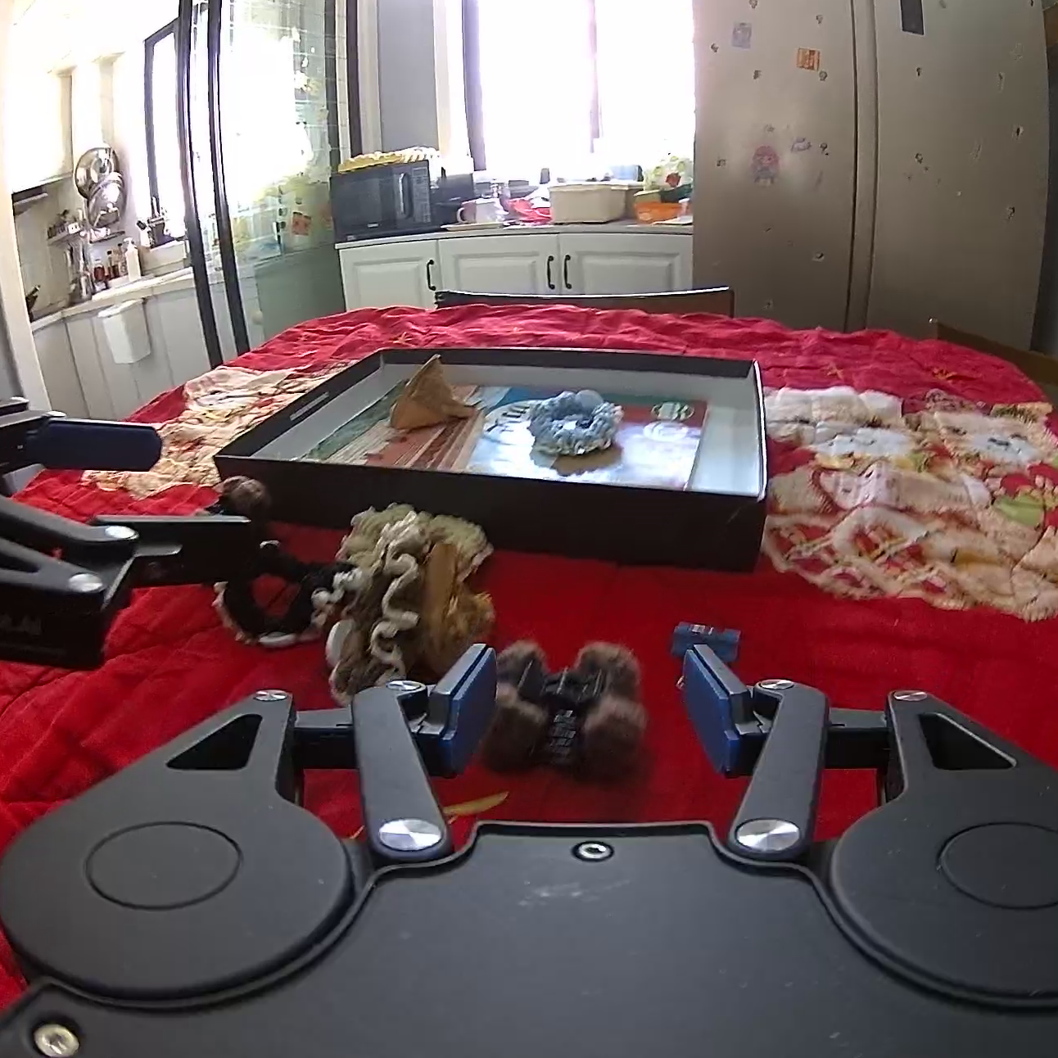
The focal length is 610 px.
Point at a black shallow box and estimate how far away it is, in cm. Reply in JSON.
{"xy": [707, 523], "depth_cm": 27.0}
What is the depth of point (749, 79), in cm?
114.3
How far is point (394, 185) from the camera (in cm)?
187.7
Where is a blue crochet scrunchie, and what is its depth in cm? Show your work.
Position in the image: (570, 423)
Edge pixels: (529, 422), (619, 422)
Size in pixels = 619 - 529 = 90 px
Real size: about 5.8 cm
Distance from the camera = focal length * real size / size in pixels = 610 * 5.8 / 90 = 39.3 cm
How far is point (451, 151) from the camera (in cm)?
211.2
